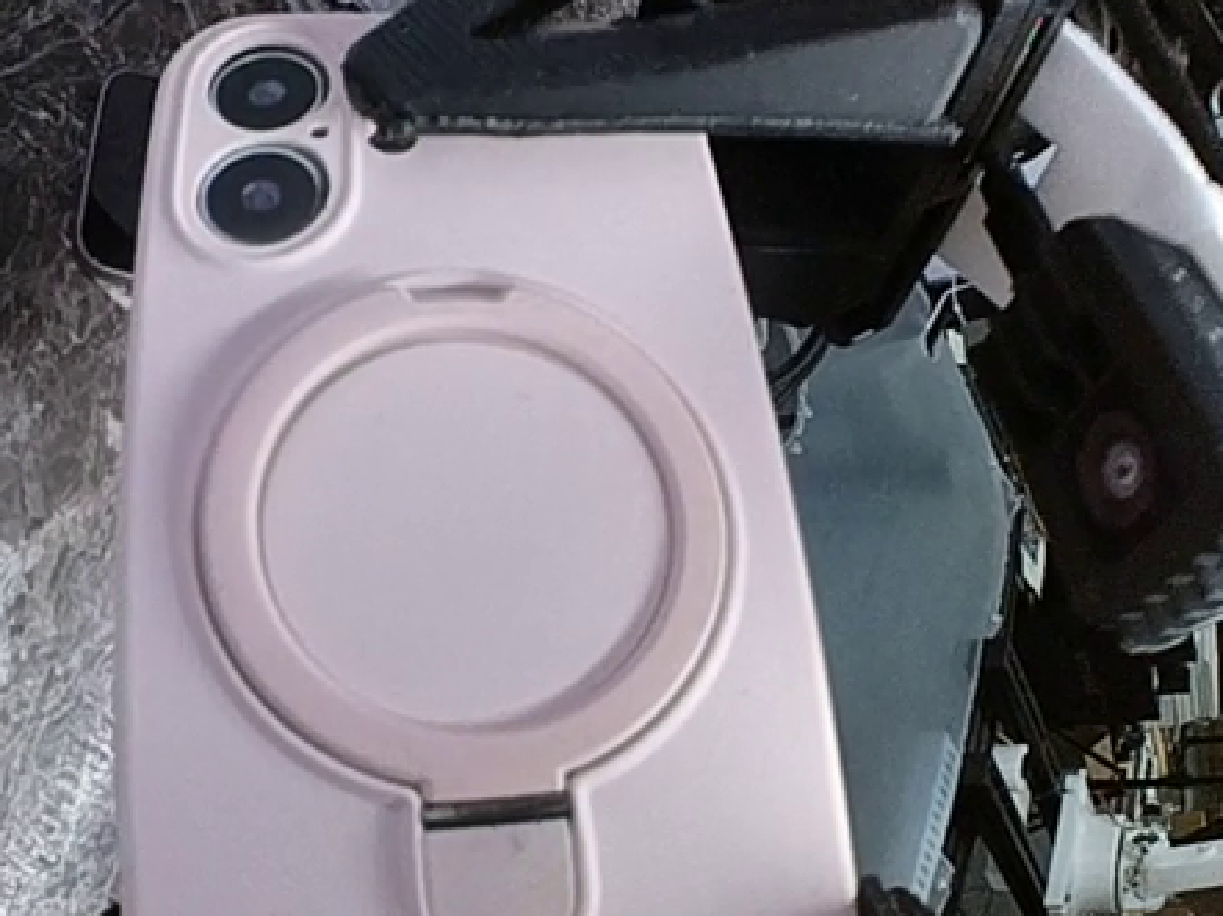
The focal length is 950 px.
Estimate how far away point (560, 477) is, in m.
0.10
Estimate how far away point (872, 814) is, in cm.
54.8
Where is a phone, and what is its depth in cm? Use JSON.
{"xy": [488, 839], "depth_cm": 8.5}
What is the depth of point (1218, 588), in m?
0.09
